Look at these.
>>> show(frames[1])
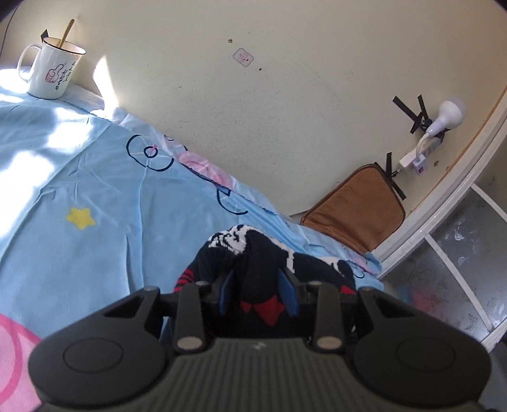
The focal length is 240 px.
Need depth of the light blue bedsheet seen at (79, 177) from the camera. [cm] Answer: 18.2 cm
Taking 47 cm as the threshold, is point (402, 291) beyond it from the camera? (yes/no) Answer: yes
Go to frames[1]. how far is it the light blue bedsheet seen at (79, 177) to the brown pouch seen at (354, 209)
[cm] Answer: 60.4 cm
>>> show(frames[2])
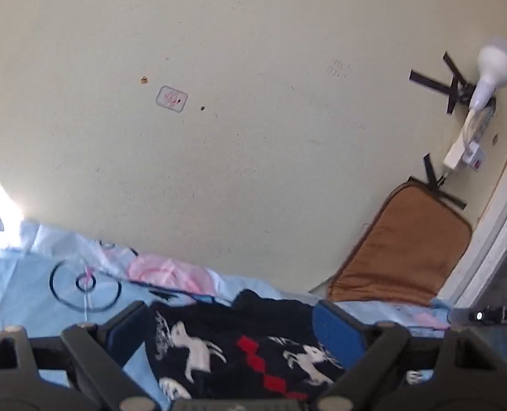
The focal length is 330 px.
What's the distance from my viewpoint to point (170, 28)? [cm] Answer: 33.2 cm
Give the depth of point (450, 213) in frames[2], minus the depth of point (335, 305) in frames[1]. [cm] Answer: 50.9 cm
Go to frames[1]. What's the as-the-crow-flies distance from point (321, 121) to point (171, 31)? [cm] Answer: 33.8 cm
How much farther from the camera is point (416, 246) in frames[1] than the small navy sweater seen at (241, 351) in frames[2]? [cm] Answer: 40.1 cm
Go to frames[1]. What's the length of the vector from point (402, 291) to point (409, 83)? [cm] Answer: 66.4 cm
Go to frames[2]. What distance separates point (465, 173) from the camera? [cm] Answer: 58.8 cm
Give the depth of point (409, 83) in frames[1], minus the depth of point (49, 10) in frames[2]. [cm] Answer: 14.3 cm
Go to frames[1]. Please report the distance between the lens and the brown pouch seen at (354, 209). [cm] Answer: 59.9 cm
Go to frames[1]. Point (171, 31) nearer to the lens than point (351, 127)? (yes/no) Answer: yes
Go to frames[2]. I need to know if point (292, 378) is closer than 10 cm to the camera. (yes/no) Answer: no
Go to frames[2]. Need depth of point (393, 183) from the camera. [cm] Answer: 52.1 cm
